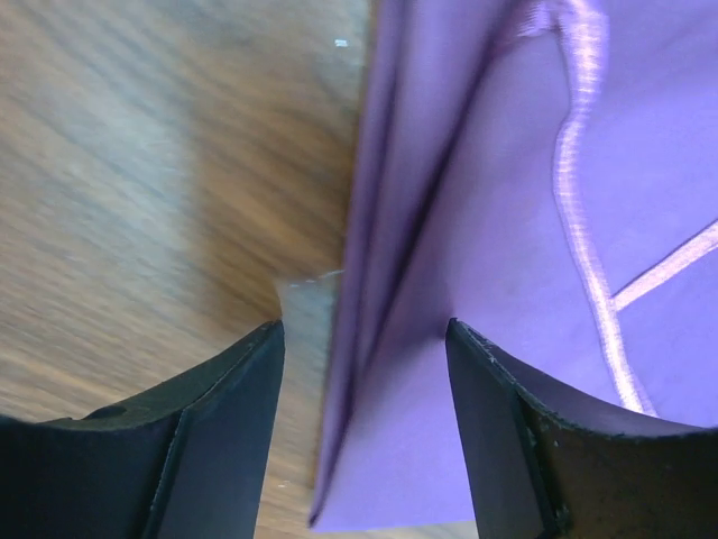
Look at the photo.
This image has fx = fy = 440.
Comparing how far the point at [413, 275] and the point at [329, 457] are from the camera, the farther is the point at [329, 457].
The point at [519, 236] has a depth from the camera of 154 millimeters.
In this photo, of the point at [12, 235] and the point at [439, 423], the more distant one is the point at [439, 423].
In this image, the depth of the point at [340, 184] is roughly 134 millimeters.
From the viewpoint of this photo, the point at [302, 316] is 156 millimeters away.
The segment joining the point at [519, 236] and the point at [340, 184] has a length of 66 millimeters.
